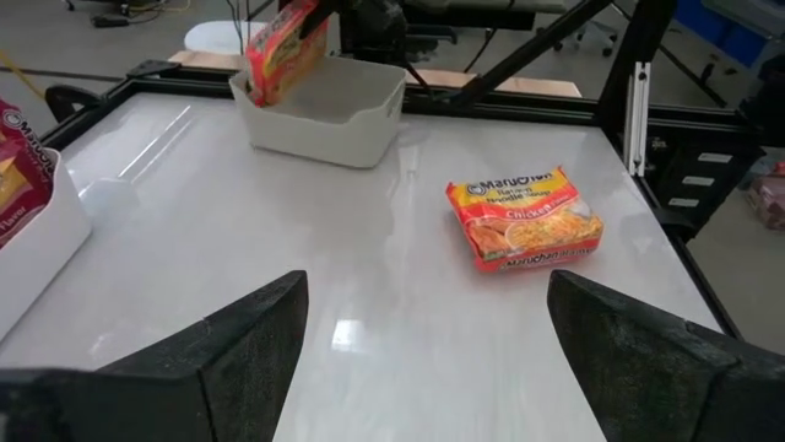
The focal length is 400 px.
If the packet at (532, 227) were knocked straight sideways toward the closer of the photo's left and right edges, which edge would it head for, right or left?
right
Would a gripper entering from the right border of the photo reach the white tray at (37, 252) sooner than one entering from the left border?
no
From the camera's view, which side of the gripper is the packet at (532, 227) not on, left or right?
left
